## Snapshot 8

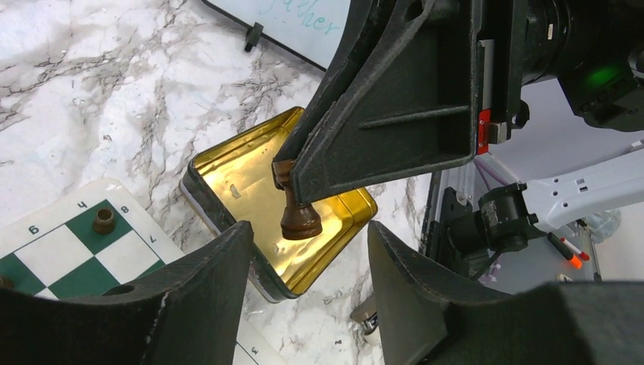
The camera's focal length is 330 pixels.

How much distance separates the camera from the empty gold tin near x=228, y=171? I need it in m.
Approximately 0.380 metres.
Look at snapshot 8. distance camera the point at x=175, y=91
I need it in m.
Approximately 0.385 metres.
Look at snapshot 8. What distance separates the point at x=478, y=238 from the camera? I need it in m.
Approximately 0.507 metres.
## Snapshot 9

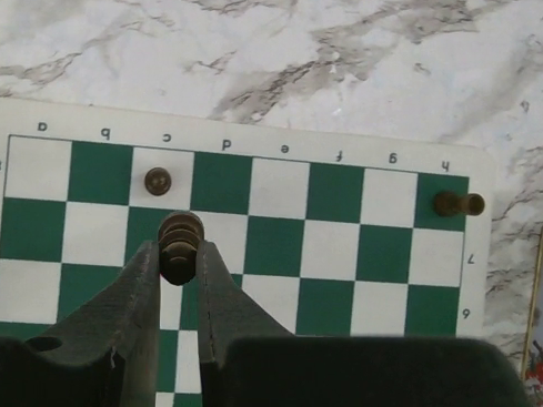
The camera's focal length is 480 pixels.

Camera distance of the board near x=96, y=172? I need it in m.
Approximately 0.279 metres.
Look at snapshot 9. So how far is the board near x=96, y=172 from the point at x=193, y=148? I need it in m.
Approximately 0.061 metres.
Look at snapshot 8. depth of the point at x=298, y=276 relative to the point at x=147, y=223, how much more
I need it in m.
Approximately 0.058 metres.
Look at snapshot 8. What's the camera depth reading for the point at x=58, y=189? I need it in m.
Approximately 0.285 metres.
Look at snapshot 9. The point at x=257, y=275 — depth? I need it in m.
Approximately 0.306 metres.
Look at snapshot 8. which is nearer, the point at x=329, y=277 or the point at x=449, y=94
The point at x=449, y=94.
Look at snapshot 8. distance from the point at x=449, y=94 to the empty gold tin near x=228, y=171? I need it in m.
Approximately 0.292 metres.
